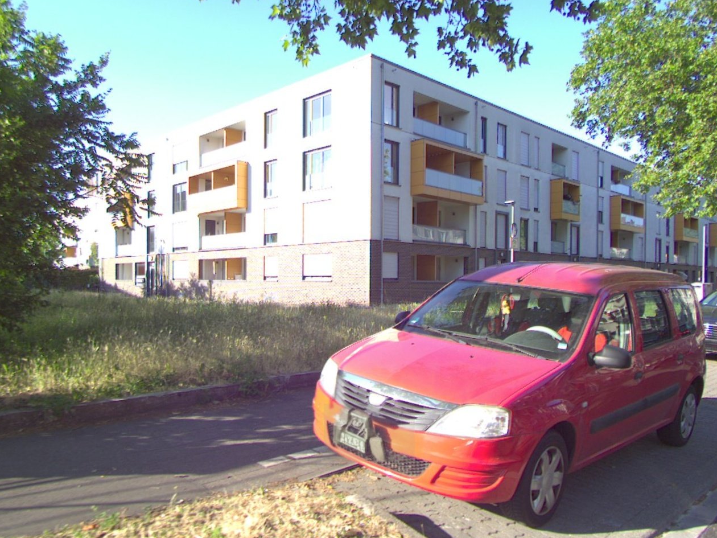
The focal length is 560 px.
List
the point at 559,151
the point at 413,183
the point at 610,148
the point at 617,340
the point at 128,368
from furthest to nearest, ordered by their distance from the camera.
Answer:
the point at 610,148, the point at 559,151, the point at 413,183, the point at 128,368, the point at 617,340

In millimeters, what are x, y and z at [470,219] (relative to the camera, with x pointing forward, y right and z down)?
(36866, 6837, -2981)

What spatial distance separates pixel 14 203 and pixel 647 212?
2375 inches

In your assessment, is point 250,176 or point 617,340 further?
point 250,176

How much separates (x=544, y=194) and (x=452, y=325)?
41.9m

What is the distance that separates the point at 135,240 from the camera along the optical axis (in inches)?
1860

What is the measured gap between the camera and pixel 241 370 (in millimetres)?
7233

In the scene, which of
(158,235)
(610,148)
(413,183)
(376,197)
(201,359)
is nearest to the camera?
(201,359)

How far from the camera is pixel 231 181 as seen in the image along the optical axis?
3925cm

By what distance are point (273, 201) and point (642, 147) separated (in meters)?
19.2

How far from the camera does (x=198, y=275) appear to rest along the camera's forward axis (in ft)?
133

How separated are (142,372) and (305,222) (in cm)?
2666

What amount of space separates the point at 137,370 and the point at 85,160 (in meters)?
7.37

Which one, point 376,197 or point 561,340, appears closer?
point 561,340

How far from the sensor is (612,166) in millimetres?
54264

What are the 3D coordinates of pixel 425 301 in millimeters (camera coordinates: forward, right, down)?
(5174, 575, 279)

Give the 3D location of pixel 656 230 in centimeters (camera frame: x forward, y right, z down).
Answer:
(6314, 3018, -369)

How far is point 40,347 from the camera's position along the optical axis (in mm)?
9359

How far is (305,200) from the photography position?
33.0 meters

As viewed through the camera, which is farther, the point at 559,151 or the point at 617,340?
the point at 559,151

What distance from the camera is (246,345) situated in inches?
360

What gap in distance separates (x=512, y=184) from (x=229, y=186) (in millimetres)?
19326

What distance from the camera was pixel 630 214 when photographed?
5491 cm
